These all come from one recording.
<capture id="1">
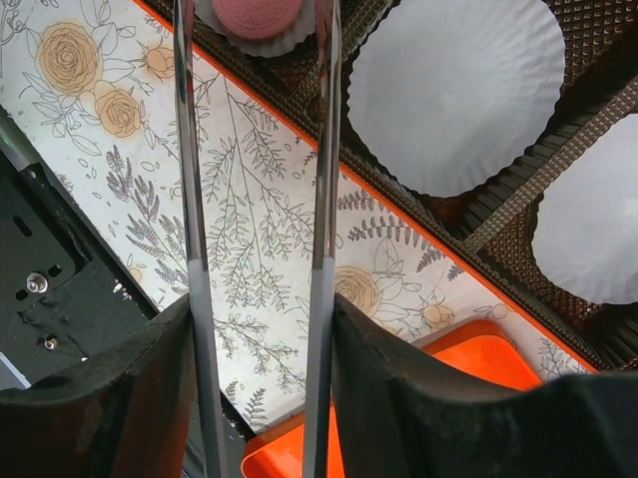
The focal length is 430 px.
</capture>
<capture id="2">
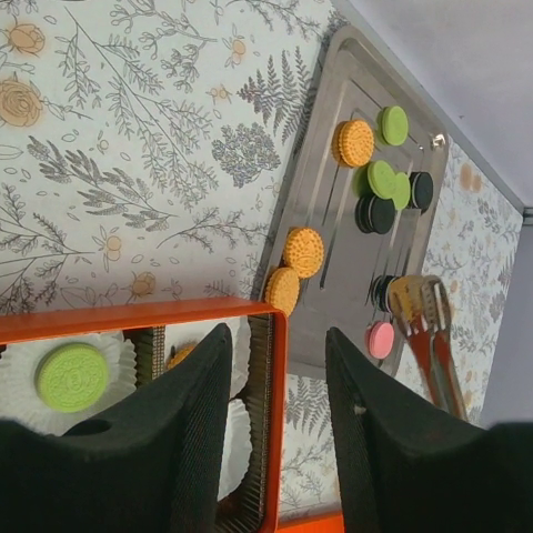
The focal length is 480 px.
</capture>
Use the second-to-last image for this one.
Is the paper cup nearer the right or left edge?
right

